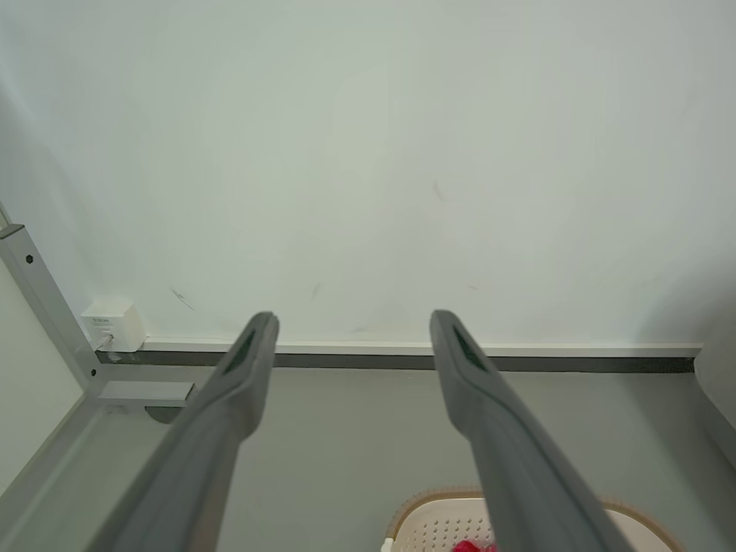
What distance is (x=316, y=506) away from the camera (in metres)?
0.54

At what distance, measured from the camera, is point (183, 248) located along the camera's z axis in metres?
0.66

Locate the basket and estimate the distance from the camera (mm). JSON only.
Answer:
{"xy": [428, 525], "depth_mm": 417}

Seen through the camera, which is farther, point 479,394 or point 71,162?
point 71,162

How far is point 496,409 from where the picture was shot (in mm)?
79

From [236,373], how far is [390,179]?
1.746 ft

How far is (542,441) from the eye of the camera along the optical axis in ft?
0.23

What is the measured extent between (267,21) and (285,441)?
0.64 metres

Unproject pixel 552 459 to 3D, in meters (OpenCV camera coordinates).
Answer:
(0.033, 0.033, 0.066)

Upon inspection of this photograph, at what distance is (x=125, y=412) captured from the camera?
687 millimetres

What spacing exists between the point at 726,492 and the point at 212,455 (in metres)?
0.80

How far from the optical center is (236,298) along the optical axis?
0.71 m

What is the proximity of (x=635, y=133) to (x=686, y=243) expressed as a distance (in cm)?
21.9

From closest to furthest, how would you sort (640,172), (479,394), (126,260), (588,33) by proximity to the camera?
(479,394) < (588,33) < (640,172) < (126,260)

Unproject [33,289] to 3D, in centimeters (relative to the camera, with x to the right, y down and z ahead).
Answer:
(-50.0, 1.9, 51.4)

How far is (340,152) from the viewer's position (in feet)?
1.85

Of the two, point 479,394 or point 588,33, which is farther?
point 588,33

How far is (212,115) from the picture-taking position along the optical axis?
540mm
